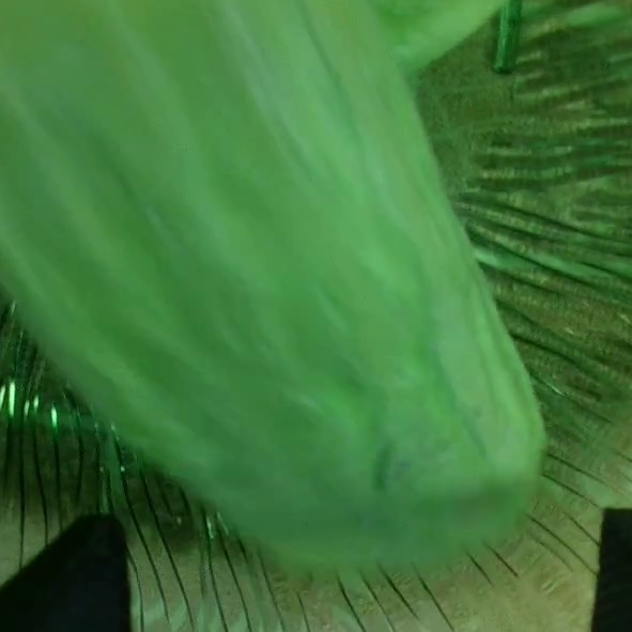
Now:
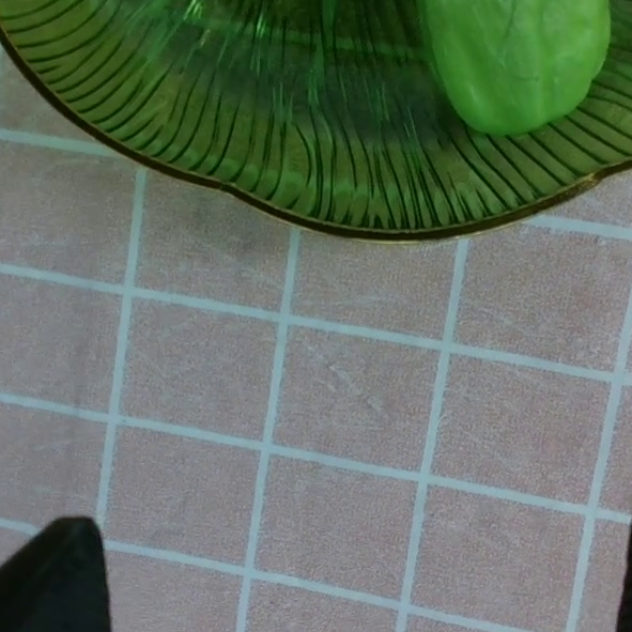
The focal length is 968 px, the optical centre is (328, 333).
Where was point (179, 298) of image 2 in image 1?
out of view
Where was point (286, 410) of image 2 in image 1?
out of view
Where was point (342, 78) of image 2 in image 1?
[158, 476]
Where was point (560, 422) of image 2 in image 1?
out of view
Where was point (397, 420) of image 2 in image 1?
out of view
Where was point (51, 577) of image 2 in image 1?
on the gripper
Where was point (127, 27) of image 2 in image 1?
out of view
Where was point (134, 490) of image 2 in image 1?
out of view
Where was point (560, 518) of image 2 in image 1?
out of view
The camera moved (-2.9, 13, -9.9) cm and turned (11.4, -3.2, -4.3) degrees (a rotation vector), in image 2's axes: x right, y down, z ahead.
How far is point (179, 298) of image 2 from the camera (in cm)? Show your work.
Match in image 1: out of view, so can't triangulate
Depth by eye ≈ 28.8 cm
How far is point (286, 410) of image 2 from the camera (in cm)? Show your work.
Match in image 1: out of view, so can't triangulate
Depth by eye ≈ 28.7 cm
